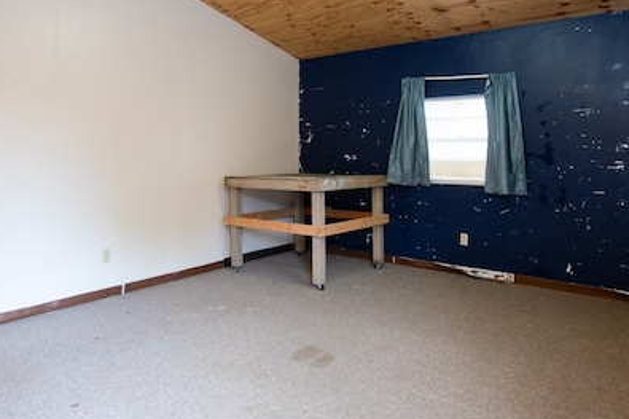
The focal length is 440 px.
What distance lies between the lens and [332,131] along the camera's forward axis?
515 cm

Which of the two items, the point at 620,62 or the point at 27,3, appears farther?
the point at 620,62

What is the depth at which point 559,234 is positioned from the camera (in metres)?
3.93

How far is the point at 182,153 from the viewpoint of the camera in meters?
3.92

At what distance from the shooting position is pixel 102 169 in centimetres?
328

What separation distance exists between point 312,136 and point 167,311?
291cm

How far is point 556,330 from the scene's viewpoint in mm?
2983

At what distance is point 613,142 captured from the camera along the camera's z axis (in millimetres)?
3665

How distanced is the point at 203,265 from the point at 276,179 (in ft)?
3.74

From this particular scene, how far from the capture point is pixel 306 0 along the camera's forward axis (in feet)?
12.5

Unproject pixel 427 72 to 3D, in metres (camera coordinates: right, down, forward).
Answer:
(1.10, -1.37, 4.45)

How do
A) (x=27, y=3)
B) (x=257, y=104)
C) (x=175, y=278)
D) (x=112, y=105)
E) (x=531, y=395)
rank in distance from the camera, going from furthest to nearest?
(x=257, y=104), (x=175, y=278), (x=112, y=105), (x=27, y=3), (x=531, y=395)

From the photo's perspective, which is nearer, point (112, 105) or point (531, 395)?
point (531, 395)

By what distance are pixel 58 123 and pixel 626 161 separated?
4283mm

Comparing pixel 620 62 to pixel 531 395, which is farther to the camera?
pixel 620 62

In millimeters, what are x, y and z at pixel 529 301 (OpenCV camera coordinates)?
(1624, 701, 3591)

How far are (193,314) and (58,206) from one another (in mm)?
1256

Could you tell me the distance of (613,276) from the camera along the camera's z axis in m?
3.73

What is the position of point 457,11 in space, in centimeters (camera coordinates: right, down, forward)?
(119, -168, 380)

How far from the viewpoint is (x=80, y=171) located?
123 inches

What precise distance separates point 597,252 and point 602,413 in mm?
2131

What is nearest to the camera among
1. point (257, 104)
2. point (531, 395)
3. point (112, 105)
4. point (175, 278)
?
point (531, 395)

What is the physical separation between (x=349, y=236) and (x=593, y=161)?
2.40m
